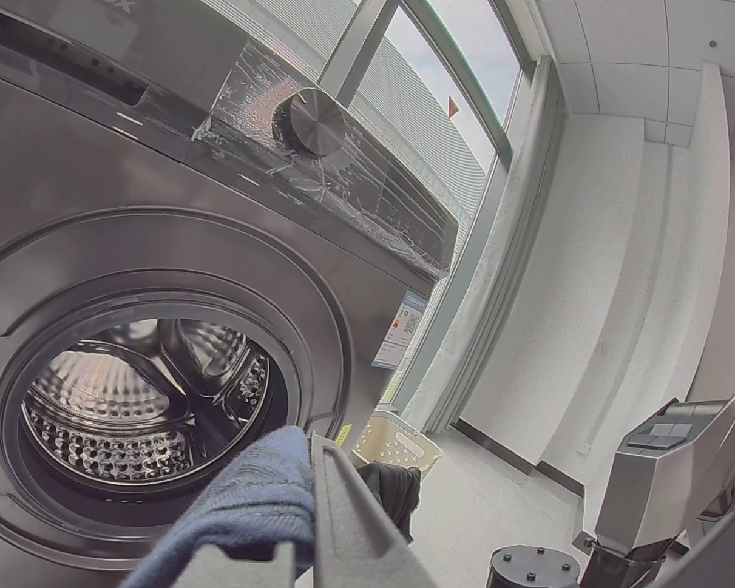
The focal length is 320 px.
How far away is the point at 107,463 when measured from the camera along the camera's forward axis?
1.034ft

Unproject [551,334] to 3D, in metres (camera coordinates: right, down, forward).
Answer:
(1.234, 0.277, 2.029)

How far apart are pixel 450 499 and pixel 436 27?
217.4 centimetres

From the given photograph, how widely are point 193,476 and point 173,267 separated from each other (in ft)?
1.064

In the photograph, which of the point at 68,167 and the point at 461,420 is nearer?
the point at 68,167

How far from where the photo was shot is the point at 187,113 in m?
0.171

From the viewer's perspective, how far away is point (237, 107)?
19.4cm

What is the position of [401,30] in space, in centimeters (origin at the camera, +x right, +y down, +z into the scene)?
(20.0, -110.4, 109.7)

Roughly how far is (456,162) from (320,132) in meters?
1.652

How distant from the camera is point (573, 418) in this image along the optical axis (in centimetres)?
204.9

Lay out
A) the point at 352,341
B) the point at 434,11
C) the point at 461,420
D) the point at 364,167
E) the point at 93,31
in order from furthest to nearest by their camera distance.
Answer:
the point at 461,420 → the point at 434,11 → the point at 352,341 → the point at 364,167 → the point at 93,31

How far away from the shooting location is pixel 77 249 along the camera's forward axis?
6.18 inches

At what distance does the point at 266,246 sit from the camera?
0.857 feet

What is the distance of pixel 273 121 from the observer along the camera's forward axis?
0.218 m

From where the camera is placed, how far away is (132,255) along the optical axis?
0.616 ft

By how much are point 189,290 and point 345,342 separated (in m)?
0.196

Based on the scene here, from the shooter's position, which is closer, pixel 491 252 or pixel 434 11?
pixel 434 11

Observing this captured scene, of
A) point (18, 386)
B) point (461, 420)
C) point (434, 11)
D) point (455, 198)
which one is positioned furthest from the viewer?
point (461, 420)

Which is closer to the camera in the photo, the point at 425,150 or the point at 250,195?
the point at 250,195

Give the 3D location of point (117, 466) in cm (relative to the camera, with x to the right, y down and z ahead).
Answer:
(-33.4, 25.5, 32.3)

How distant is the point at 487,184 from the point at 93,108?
2.147 meters

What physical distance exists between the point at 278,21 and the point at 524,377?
2.358 meters

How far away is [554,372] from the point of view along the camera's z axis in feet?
6.474
